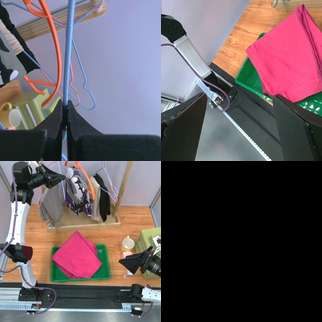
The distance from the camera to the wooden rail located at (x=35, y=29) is 47.4 cm.
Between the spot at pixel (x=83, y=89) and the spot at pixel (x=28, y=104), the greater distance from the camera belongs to the spot at pixel (x=83, y=89).
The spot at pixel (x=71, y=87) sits 89.0 cm from the camera.
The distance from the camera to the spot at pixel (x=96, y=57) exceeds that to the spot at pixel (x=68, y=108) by 71.7 cm.
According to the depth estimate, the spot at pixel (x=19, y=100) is 72.4 cm from the camera.
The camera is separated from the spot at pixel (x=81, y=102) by 90.3 cm.
